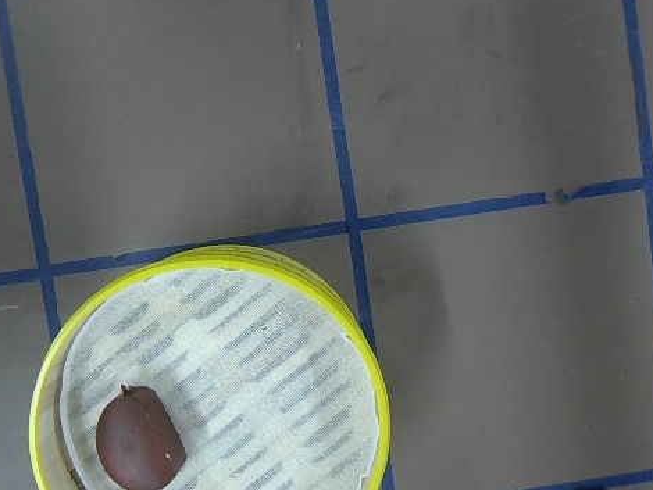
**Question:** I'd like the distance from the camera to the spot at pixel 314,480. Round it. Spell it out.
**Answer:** forty-three centimetres

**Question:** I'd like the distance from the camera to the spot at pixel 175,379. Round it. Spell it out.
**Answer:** forty-three centimetres

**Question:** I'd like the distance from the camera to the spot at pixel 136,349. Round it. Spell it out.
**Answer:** forty-two centimetres

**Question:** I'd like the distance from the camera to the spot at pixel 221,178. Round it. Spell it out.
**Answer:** fifty centimetres

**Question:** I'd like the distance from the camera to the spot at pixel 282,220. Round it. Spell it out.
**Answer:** fifty-one centimetres

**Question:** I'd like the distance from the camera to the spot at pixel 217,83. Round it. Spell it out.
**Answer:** fifty centimetres

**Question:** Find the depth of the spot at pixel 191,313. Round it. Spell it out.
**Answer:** forty-two centimetres

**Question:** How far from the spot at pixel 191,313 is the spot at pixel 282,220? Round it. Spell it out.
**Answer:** twelve centimetres

